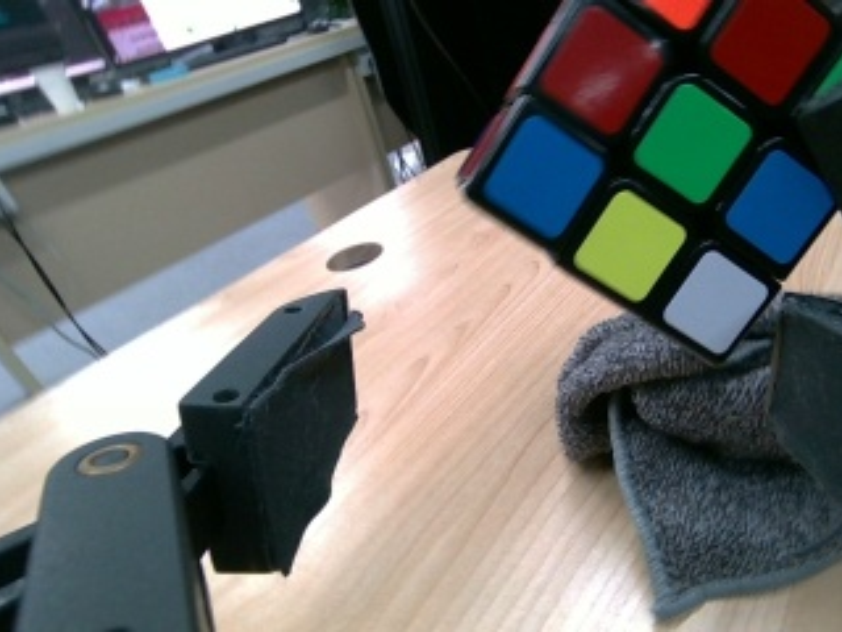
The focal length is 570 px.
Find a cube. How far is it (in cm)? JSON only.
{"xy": [659, 159], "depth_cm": 10.6}
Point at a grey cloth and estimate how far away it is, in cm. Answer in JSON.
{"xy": [698, 462], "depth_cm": 21.8}
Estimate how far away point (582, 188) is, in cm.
10.8
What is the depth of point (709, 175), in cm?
10.7
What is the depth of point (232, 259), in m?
1.617
